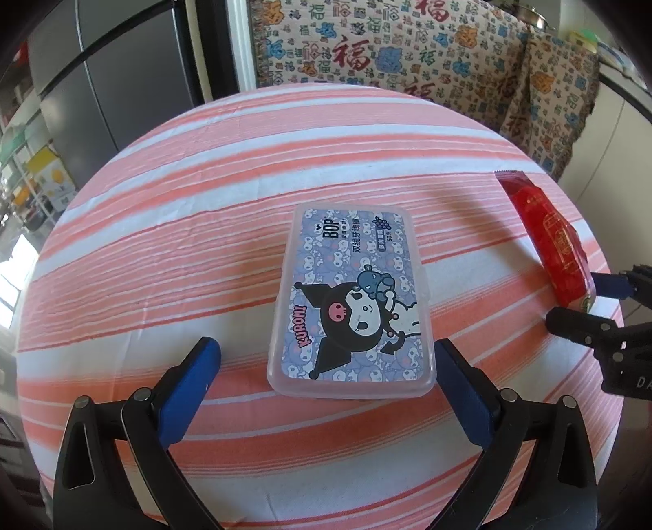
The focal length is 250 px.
Query: Need depth of the surface at x=277, y=208 from the camera.
Result: 17.1 cm
Query: How far into the scene is the surface at x=246, y=310, counting from the camera?
Result: 12.7 cm
Query: What is the distance between the surface at x=277, y=208 and the surface at x=474, y=99, measured point to point?
Result: 99.0 cm
Query: Of the two, the surface at x=474, y=99 and the surface at x=430, y=258, which one is farther back?
Result: the surface at x=474, y=99
